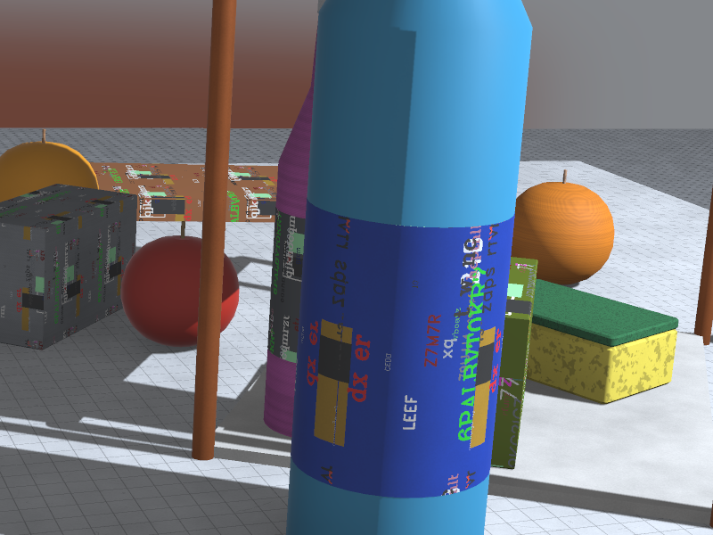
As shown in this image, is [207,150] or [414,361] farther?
[207,150]

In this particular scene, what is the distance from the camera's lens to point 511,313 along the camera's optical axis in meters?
0.767

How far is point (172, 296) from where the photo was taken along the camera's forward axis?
92.2cm

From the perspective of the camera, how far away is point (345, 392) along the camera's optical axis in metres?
0.642

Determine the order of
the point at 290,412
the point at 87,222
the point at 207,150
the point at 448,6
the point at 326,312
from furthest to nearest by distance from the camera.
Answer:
the point at 87,222 → the point at 290,412 → the point at 207,150 → the point at 326,312 → the point at 448,6

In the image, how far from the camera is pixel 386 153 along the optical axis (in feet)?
2.014

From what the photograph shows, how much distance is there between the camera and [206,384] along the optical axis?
2.526ft

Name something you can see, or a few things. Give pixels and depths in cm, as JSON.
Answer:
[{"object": "sponge", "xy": [598, 344], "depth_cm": 88.4}]

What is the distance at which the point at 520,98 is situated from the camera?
2.077 feet

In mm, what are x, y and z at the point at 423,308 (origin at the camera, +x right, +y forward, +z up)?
(27, 628, -16)

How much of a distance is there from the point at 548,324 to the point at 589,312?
0.107 ft

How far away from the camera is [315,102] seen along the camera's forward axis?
642mm

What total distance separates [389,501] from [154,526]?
0.117 m

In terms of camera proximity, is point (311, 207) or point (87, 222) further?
point (87, 222)

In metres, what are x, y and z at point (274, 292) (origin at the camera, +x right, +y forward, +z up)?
(-0.042, 0.800, -0.013)

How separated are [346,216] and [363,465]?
10.4 centimetres

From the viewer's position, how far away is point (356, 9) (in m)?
0.612

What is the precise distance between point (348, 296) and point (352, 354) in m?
0.024
